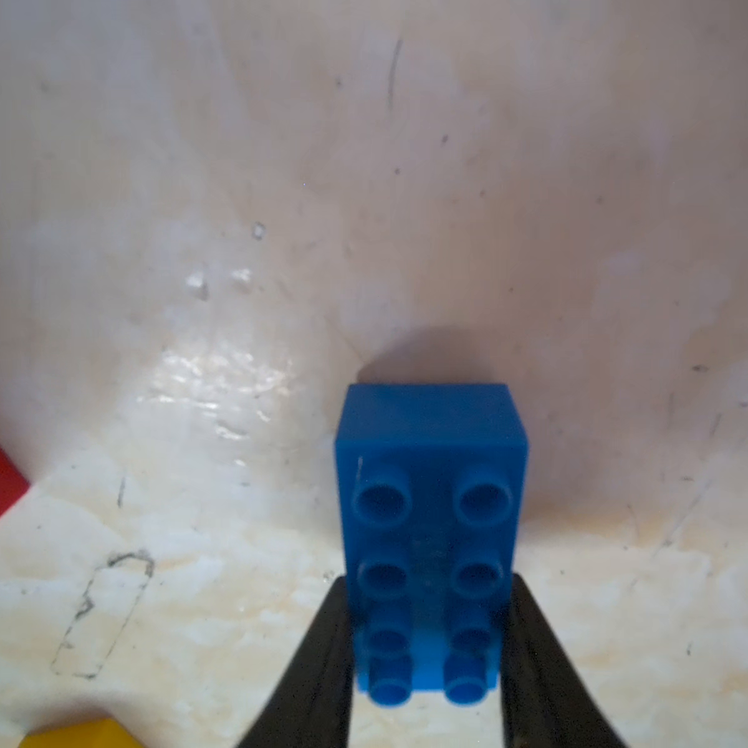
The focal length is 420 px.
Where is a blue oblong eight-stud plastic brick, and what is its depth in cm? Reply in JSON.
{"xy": [429, 442], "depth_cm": 6.9}
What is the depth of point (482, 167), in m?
0.07
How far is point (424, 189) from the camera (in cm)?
7.2
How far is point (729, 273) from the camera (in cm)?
8.1
